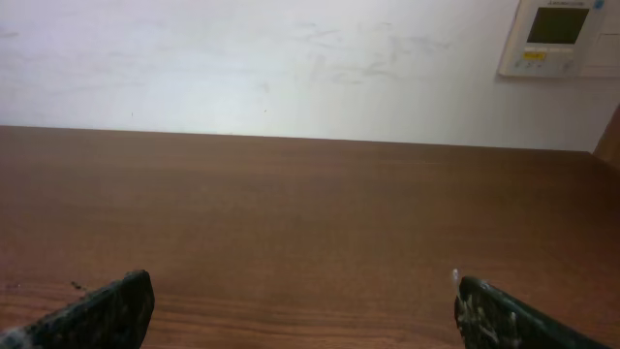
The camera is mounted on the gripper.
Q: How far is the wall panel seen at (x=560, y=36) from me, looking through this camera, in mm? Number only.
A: 519
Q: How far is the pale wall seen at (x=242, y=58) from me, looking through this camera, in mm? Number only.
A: 562
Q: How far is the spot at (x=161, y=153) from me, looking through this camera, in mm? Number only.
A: 549
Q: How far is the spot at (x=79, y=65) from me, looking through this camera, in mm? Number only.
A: 574
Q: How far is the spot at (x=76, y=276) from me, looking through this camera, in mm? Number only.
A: 308
